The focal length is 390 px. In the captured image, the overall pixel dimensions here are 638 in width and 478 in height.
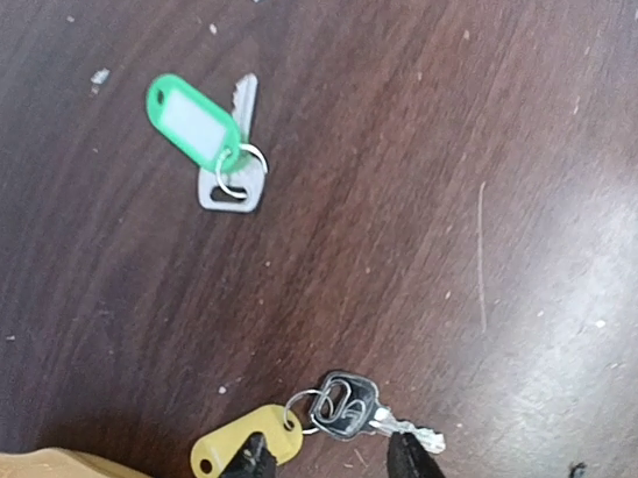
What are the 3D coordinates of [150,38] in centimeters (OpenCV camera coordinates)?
(-7.3, -8.7, 14.5)

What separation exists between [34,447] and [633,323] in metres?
0.284

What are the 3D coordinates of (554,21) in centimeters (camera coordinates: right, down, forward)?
(10.5, -9.9, 13.6)

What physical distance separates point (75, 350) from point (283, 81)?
0.139 m

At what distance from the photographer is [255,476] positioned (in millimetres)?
74

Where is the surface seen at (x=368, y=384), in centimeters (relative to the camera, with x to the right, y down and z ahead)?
(1.7, 5.2, 13.2)

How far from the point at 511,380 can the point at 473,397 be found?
0.65 inches

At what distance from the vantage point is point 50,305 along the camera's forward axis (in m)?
0.141

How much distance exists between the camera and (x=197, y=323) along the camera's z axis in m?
0.137

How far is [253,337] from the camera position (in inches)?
5.36

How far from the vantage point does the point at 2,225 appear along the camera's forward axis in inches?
5.71

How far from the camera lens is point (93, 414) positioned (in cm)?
13.8

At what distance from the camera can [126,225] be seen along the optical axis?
0.141 meters

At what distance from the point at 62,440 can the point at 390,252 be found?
0.169 metres

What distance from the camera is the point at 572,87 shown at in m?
0.134

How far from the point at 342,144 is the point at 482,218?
0.057m

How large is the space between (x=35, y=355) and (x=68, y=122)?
0.346 ft

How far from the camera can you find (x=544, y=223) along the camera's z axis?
13.2cm
